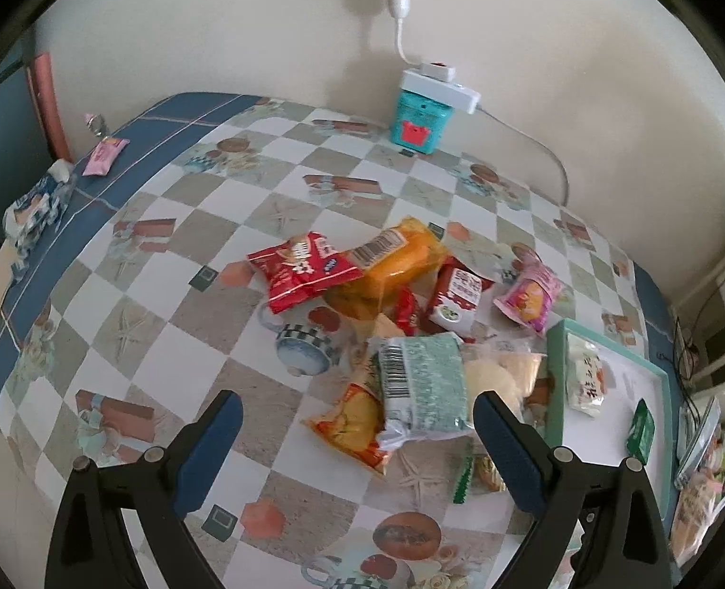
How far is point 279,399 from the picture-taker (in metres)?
0.198

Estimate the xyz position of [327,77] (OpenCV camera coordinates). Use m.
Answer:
(-0.061, -0.397, 0.419)

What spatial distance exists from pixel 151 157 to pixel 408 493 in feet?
1.746

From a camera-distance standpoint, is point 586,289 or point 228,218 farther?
point 586,289

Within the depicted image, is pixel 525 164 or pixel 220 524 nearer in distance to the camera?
pixel 220 524

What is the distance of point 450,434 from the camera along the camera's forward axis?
0.157 metres

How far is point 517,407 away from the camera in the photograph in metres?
0.181

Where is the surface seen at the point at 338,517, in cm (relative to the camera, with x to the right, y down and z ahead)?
(-1.6, 15.4, 15.9)

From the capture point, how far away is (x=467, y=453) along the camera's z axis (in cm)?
19.8

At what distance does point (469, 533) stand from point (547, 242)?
1.277 feet

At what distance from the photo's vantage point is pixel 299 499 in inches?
6.35

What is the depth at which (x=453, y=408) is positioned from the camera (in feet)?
0.508

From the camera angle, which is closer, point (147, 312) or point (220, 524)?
point (220, 524)

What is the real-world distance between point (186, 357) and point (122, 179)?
12.65 inches

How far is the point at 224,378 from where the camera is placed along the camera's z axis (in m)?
0.198

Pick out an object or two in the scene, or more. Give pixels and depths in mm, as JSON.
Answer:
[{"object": "white label", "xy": [463, 282], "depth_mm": 257}, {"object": "desk", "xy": [177, 290], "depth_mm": 227}, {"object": "red bag", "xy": [301, 271], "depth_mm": 212}, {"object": "big orange bag", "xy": [400, 266], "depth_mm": 239}]

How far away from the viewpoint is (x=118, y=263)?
0.227 m

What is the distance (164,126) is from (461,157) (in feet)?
1.794
